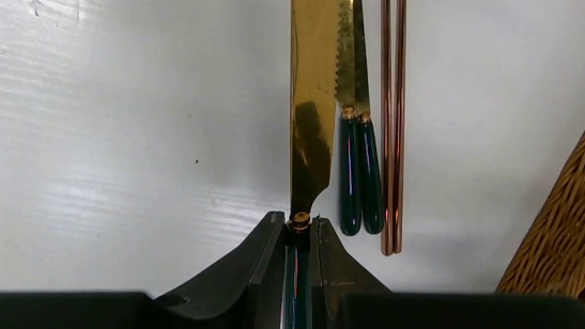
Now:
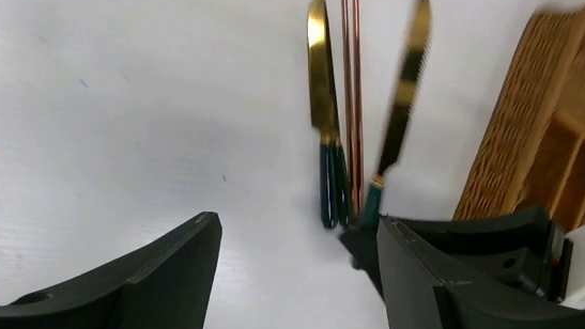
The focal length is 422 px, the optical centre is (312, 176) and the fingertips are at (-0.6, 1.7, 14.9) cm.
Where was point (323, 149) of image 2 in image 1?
[344, 125]
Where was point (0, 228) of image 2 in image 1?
out of view
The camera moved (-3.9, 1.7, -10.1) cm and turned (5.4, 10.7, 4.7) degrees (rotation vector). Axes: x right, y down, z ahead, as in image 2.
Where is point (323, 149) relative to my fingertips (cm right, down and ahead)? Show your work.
Match in image 1: (344, 125)
Lens distortion: small
With the camera's turn undone = (344, 125) rotated by (-5.4, -10.7, -4.7) degrees = (262, 166)
Parallax in x = 262 - 323 = -61 px
Pixels from centre = 262 - 312 = -50 px
Depth = (focal length * move right - pixels from centre * move ahead) / parallax = (422 * (-3.9) - (-50) * (-10.1)) / (-61) = (-1645.8 - 505) / (-61) = -2150.8 / (-61) = 35.3 cm
Right of the camera = (x - centre x) * depth / focal length = (323 - 312) * 35.3 / 422 = 0.9 cm
Down from the camera = (y - centre y) * depth / focal length = (149 - 176) * 35.3 / 422 = -2.3 cm
From the fingertips = (right, down, depth) - fingertips = (0.9, -2.3, 35.3) - (-0.6, 1.7, 14.9) = (1.5, -4.0, 20.4) cm
Between the fingers? no
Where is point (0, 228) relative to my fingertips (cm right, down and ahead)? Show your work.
Match in image 1: out of view, so can't triangulate
Depth by eye ≈ 24.1 cm
Right of the camera ≈ -18.1 cm
Down from the camera ≈ 3.0 cm
From the fingertips = (right, down, depth) - fingertips = (-18.1, 3.0, 24.1) - (-0.6, 1.7, 14.9) = (-17.5, 1.3, 9.2) cm
Between the fingers? no
